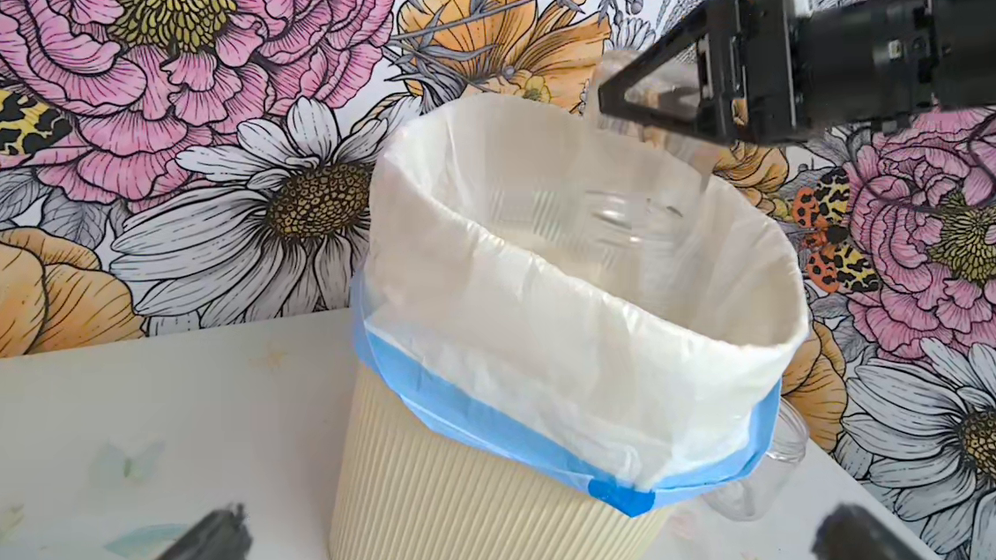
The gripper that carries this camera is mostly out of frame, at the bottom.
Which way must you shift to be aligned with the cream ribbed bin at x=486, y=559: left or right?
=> left
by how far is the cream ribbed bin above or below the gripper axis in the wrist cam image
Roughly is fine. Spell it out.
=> down: two hundred thirty-five millimetres
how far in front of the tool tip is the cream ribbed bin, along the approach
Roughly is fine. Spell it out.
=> one hundred fifty-eight millimetres
